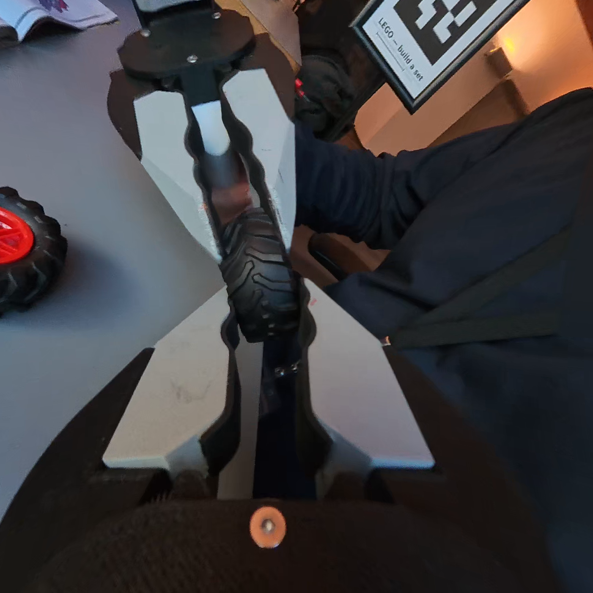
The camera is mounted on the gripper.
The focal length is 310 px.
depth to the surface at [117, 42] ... 319 millimetres
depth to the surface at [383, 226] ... 421 millimetres
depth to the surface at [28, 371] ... 112 millimetres
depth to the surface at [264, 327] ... 118 millimetres
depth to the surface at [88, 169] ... 194 millimetres
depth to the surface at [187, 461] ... 62 millimetres
